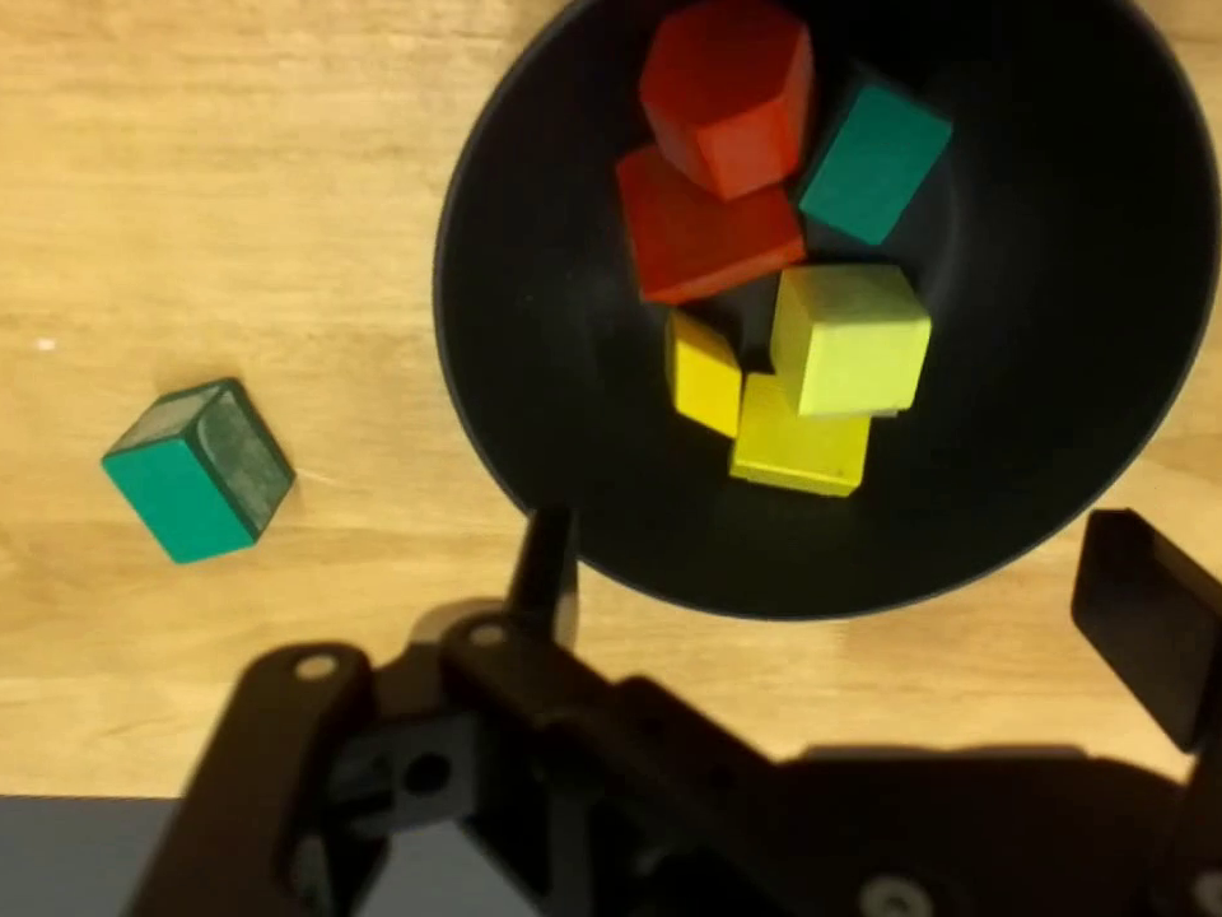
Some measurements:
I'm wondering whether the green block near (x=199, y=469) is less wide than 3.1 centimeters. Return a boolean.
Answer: false
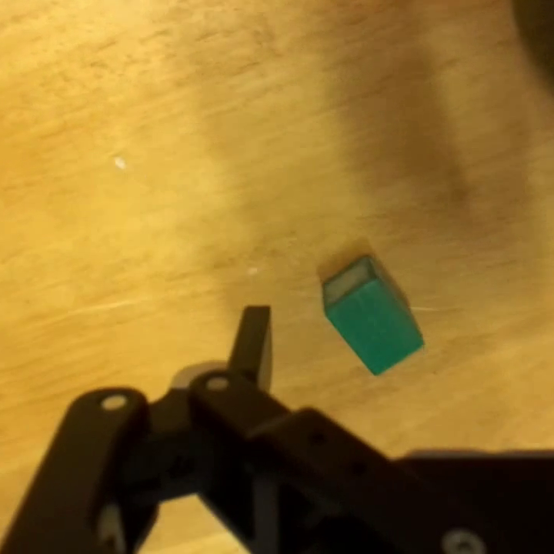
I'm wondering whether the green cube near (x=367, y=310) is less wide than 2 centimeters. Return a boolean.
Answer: false
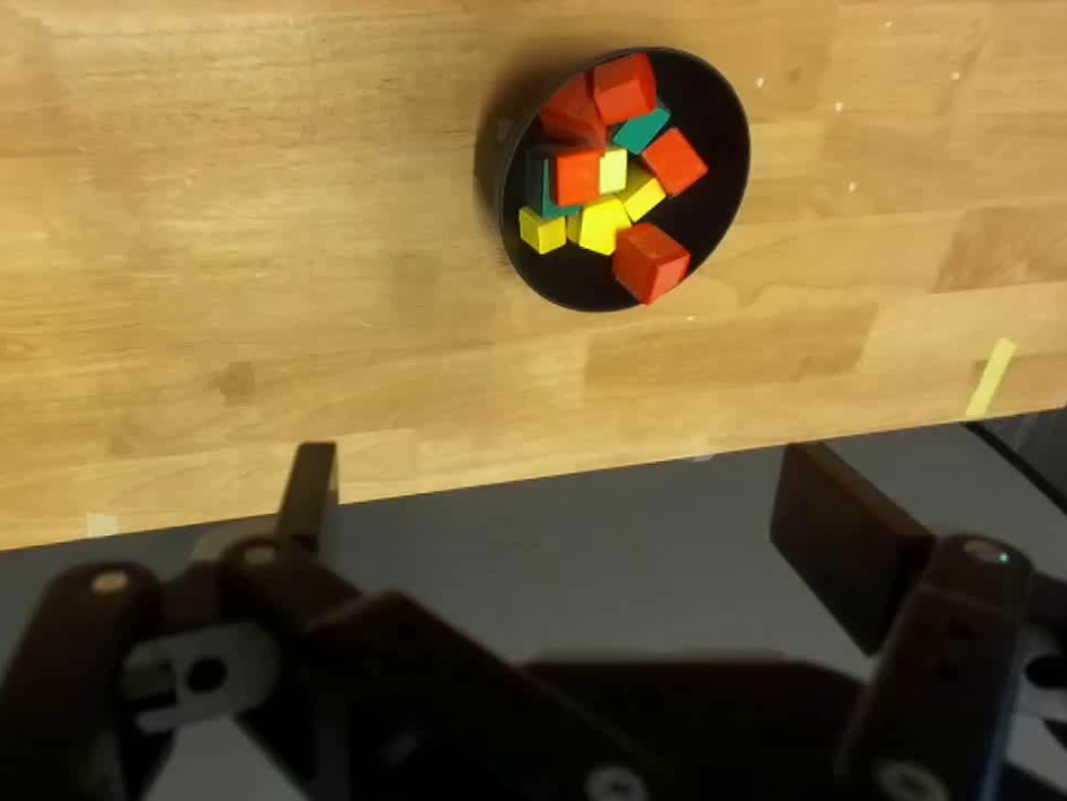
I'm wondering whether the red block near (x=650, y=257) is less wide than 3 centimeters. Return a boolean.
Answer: false
